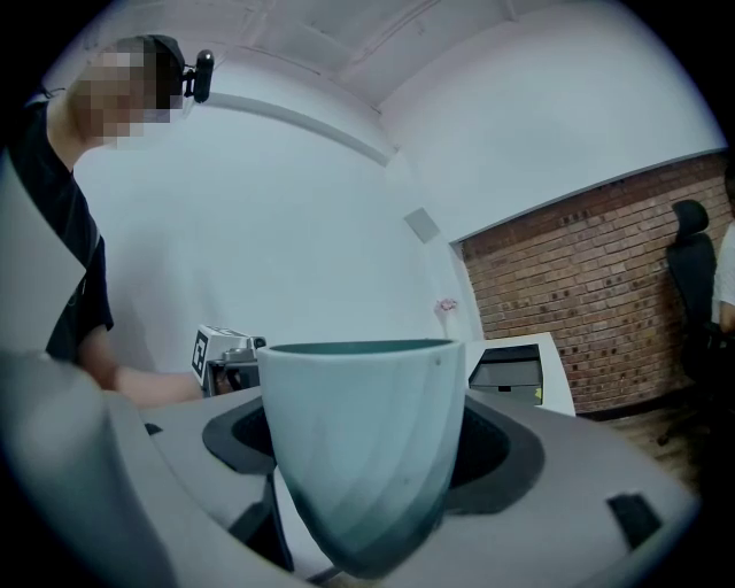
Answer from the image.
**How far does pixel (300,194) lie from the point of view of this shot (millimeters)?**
The depth is 602 millimeters.

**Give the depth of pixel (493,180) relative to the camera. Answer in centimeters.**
Pixel (493,180) sits about 77.4 centimeters away.

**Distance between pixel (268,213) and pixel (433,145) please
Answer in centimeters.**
About 122.0 centimeters.

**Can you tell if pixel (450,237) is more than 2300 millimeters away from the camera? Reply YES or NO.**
NO.

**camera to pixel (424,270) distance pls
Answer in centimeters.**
Depth: 103.4 centimeters.

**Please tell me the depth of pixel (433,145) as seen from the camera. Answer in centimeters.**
Looks like 97.4 centimeters.

